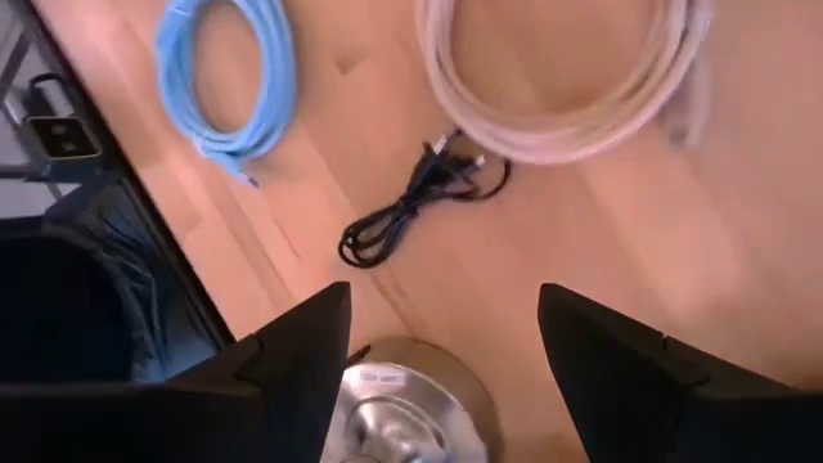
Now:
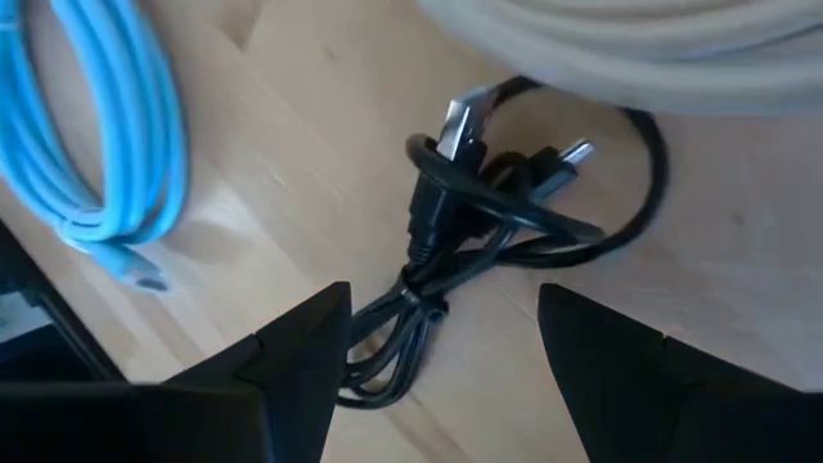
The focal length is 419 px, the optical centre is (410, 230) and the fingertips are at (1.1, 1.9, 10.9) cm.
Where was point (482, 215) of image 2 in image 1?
[441, 176]
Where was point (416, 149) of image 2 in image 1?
[426, 146]
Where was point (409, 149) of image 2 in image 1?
[423, 145]
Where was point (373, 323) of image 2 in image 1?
[382, 217]
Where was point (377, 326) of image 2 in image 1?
[379, 221]
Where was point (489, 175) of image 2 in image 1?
[449, 162]
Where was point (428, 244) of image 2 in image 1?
[417, 184]
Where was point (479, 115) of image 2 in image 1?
[446, 138]
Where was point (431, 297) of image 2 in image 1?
[412, 208]
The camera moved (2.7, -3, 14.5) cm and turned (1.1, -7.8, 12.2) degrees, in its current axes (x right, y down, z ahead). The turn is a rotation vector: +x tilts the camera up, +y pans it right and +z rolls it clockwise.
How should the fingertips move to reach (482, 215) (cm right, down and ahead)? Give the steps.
Same point in image 1: (441, 176)
Lens distortion: small
Corrected for the turn = (441, 176) rotated by (-1.1, 7.8, -12.2) degrees = (487, 172)
Disparity in y = 172 - 215 = -43 px
Pixels from centre = 172 - 230 = -58 px
Depth = (focal length × move down - pixels from centre × move ahead) / disparity = (419 × (-3) - (-58) × 14.5) / (-43) = (-1257 - (-841)) / (-43) = -416 / (-43) = 9.7 cm
Right of the camera = (x - centre x) × depth / focal length = (482 - 410) × 9.7 / 419 = 1.7 cm
Down from the camera = (y - centre y) × depth / focal length = (215 - 230) × 9.7 / 419 = -0.3 cm
From the fingertips = (right, down, depth) - fingertips = (1.7, -0.3, 9.7) - (1.1, 1.9, 10.9) = (0.6, -2.2, -1.2) cm
Is that point where the fingertips would close? no
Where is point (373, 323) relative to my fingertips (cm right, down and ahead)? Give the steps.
Same point in image 1: (382, 217)
Lens distortion: small
Corrected for the turn = (382, 217) rotated by (-1.1, 7.8, -12.2) degrees = (437, 225)
Disparity in y = 225 - 323 = -98 px
Pixels from centre = 225 - 230 = -5 px
Depth = (focal length × move down - pixels from centre × move ahead) / disparity = (419 × (-3) - (-5) × 14.5) / (-98) = (-1257 - (-72.5)) / (-98) = -1184.5 / (-98) = 12.1 cm
Right of the camera = (x - centre x) × depth / focal length = (373 - 410) × 12.1 / 419 = -1.1 cm
Down from the camera = (y - centre y) × depth / focal length = (323 - 230) × 12.1 / 419 = 2.7 cm
From the fingertips = (right, down, depth) - fingertips = (-1.1, 2.7, 12.1) - (1.1, 1.9, 10.9) = (-2.2, 0.8, 1.2) cm
Is that point where the fingertips would close? maybe
